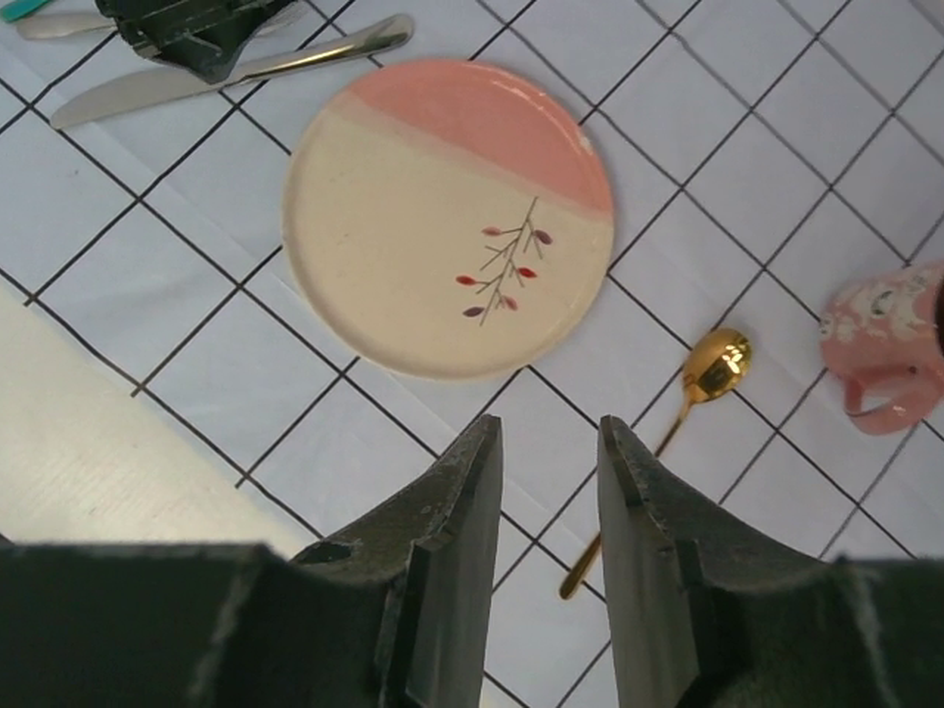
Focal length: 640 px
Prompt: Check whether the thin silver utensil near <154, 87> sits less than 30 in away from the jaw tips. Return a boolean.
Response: True

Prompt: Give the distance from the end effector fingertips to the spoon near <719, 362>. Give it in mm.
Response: Distance is 291 mm.

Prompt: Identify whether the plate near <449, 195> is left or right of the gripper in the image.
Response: The answer is left.

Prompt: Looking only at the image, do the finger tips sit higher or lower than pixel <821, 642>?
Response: The finger tips are higher in the image.

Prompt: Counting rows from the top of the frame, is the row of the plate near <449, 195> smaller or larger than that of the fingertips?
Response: The row number is smaller for the plate near <449, 195>.

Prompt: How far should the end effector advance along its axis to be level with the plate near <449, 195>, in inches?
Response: 10 in forward.

